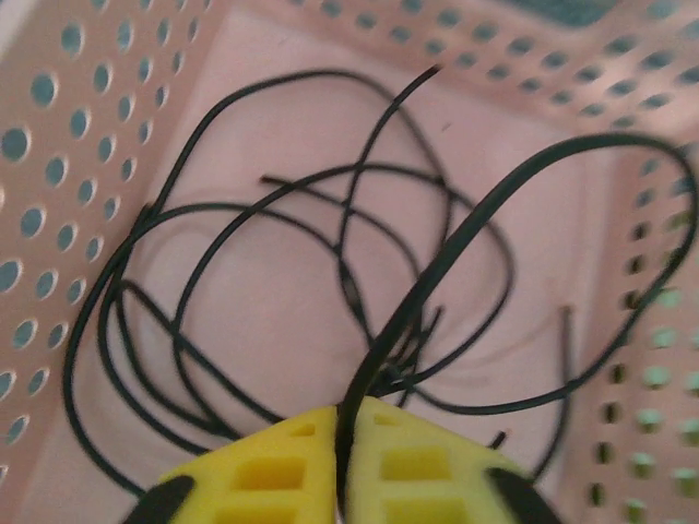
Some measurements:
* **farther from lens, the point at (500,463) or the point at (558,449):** the point at (558,449)
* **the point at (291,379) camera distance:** 6.4in
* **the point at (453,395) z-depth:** 6.8in
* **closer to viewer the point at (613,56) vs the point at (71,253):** the point at (71,253)
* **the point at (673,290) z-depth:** 6.0in
